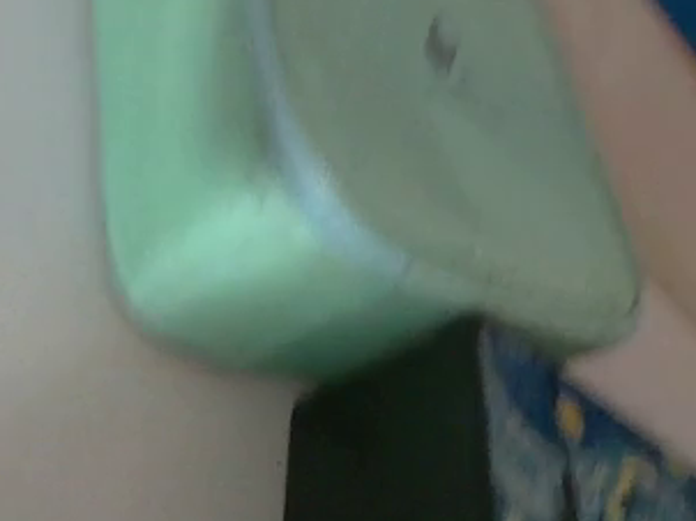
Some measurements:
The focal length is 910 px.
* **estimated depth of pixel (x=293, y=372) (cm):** 33.7
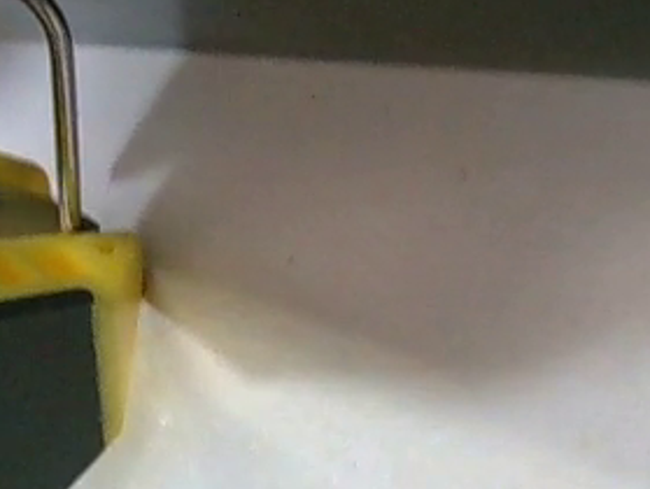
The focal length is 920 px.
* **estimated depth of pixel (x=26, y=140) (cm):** 23.7
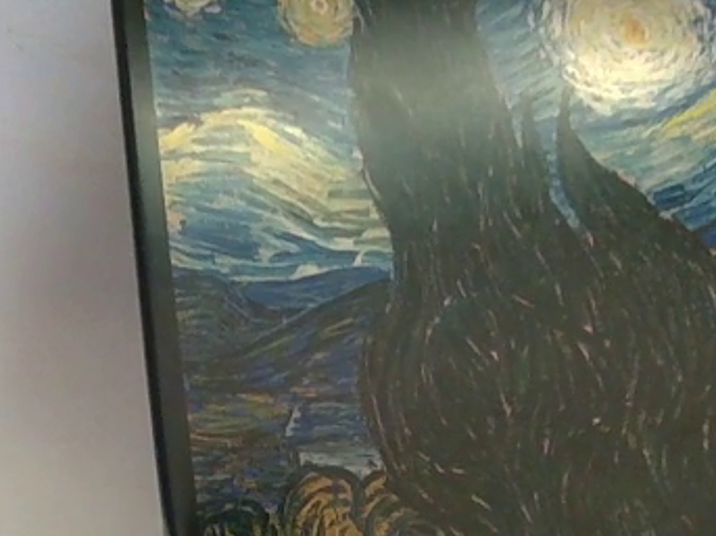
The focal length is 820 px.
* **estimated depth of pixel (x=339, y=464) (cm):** 14.5
